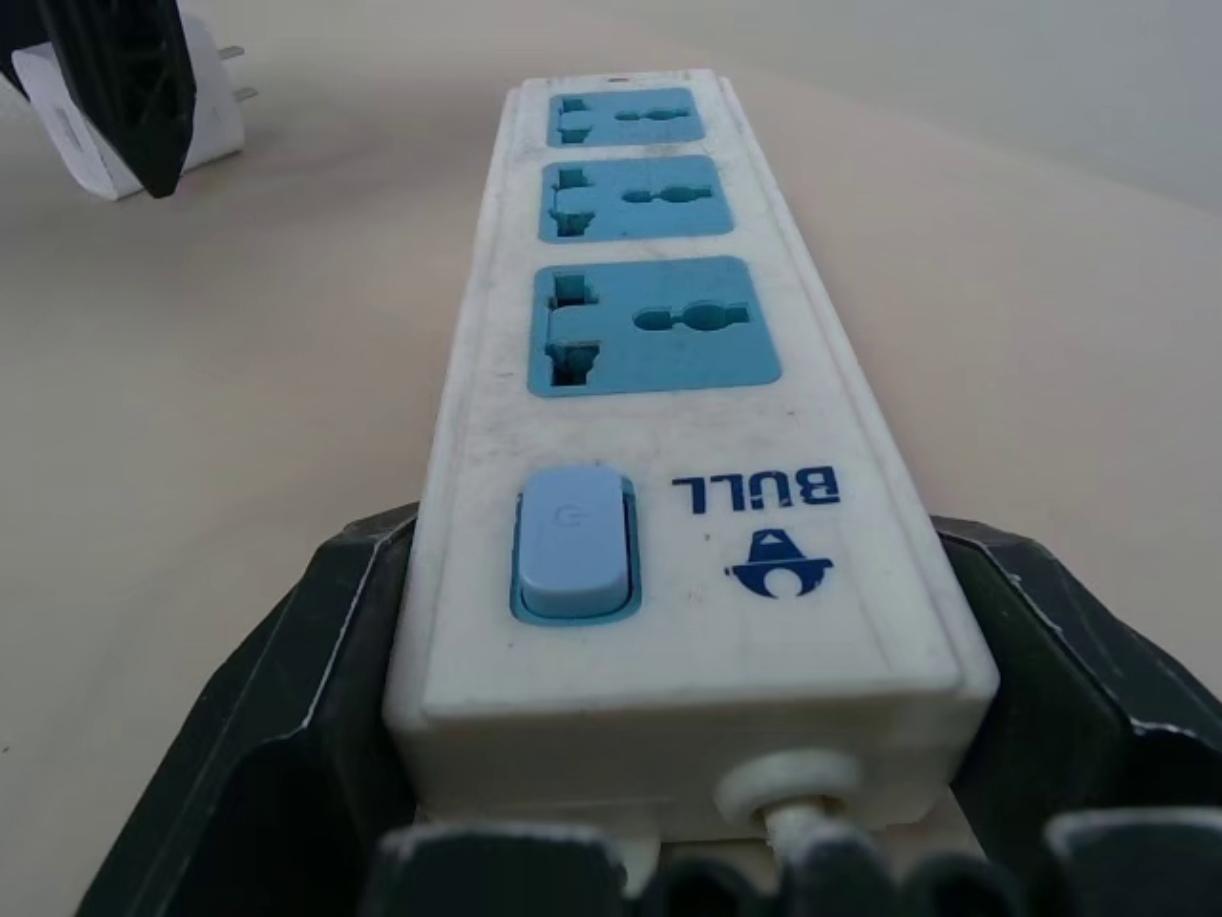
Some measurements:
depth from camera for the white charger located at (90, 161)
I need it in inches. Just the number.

8.6

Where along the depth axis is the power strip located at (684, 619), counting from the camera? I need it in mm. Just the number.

69

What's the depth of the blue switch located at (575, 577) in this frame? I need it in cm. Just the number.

6.9

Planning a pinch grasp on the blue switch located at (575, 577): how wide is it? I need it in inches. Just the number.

0.4

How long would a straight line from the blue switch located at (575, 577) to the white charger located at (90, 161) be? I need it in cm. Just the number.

23.1

